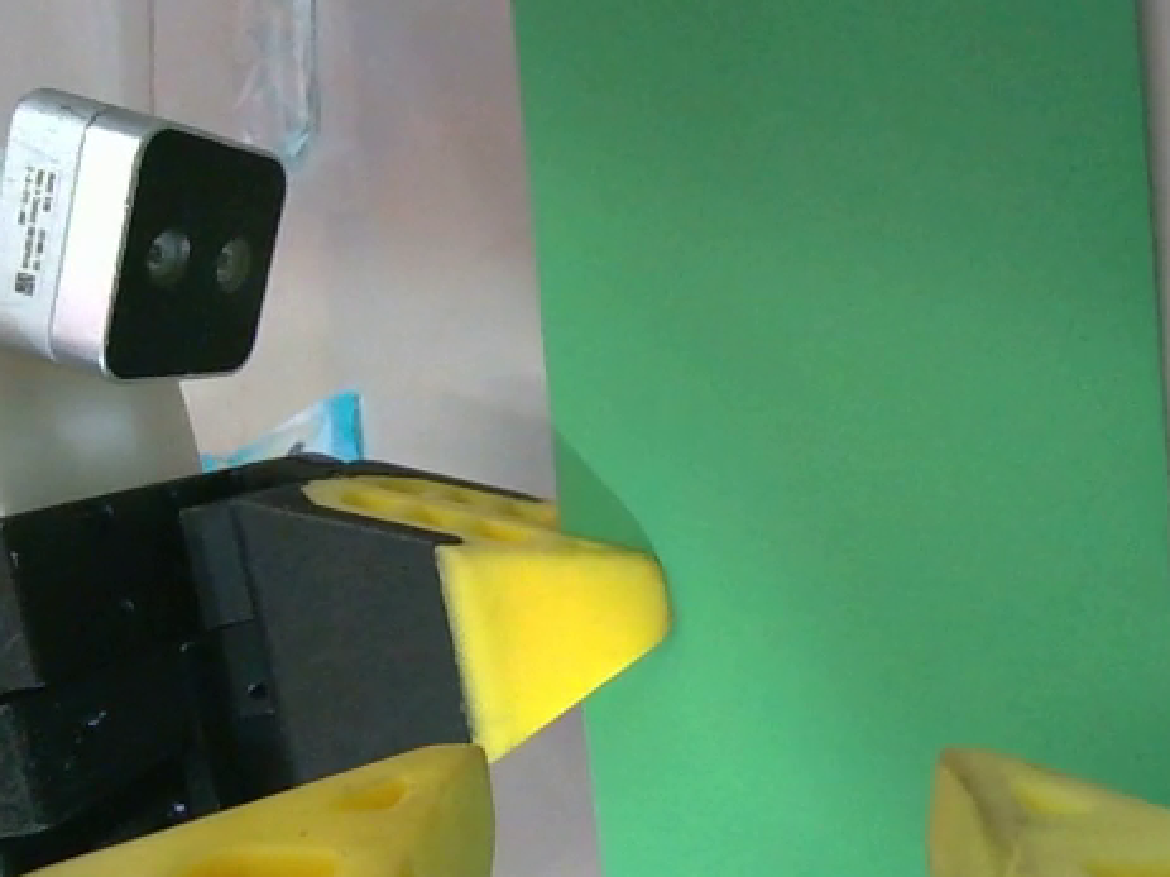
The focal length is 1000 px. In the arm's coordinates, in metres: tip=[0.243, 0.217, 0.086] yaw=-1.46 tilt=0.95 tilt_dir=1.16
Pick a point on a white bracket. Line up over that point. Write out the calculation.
White bracket: pixel (21, 428)
Going straight down, the gripper lands at: (1111, 663)
Error right in the picture ≈ -0.131 m
Error up in the picture ≈ 0.031 m
Picture right, in the arm's axes = (cos(yaw), sin(yaw)) = (cos(-1.46), sin(-1.46)) = (0.111, -0.994)
Picture up, in the arm's axes = (-sin(yaw), cos(yaw)) = (0.994, 0.111)
Move = error right × picture right + error up × picture up = -0.131 × (0.111, -0.994) + 0.031 × (0.994, 0.111) = (0.016, 0.134) m
New position = tip + move = (0.243, 0.217) + (0.016, 0.134) = (0.259, 0.351) m
Distance to move = √(0.016² + 0.134²) = 0.135 m
Lined up to begin with (within 0.02 m)? 0.135 ≥ 0.02, so no
